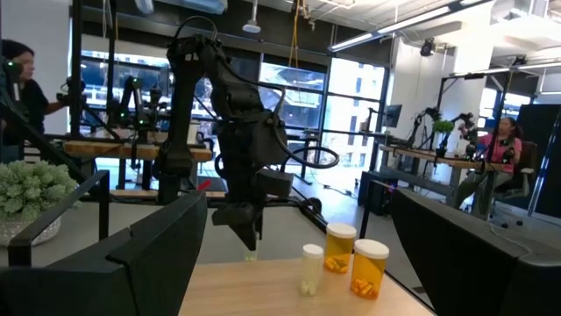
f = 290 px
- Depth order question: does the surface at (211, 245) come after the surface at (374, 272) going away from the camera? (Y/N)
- Y
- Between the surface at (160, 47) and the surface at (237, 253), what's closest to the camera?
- the surface at (237, 253)
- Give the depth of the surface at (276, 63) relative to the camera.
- 430.1 cm
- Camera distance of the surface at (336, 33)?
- 440.4 cm
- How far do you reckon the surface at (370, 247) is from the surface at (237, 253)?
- 24.8 cm
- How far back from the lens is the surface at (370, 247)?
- 39.1 cm
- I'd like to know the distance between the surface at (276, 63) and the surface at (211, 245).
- 408.3 cm
